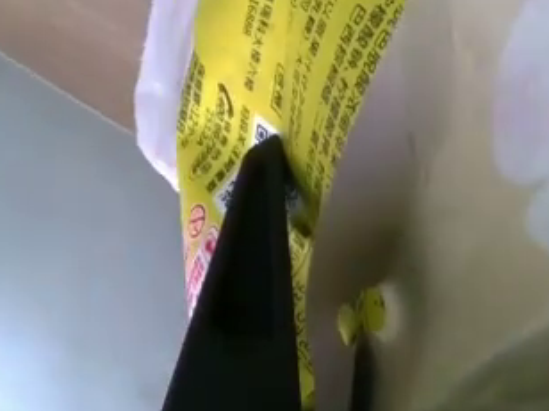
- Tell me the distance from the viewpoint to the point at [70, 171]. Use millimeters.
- 1480 mm
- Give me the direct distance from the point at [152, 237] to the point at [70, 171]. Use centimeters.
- 29.4 cm
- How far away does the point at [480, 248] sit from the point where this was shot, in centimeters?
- 6.8 cm
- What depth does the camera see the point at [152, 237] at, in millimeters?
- 1398 mm
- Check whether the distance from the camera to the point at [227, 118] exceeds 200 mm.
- No
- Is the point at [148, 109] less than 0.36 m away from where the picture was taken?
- No
